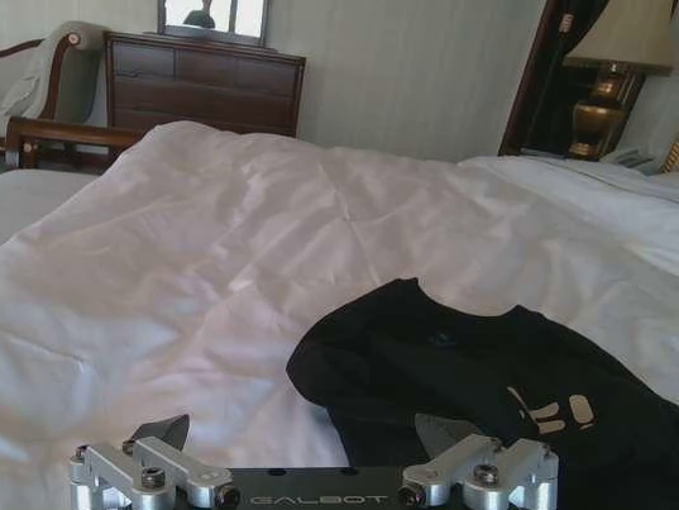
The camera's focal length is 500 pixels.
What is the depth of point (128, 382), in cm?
43.4
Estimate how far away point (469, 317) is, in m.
0.563
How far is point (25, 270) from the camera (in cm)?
49.1
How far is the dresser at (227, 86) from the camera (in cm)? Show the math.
True span: about 111.9 cm
Edges: (107, 82), (300, 89)
Apparent span = sqrt((300 - 107)^2 + (89 - 82)^2) = 193 px
Distance from the camera = focal length * true span / apparent span = 500 * 111.9 / 193 = 289.9 cm
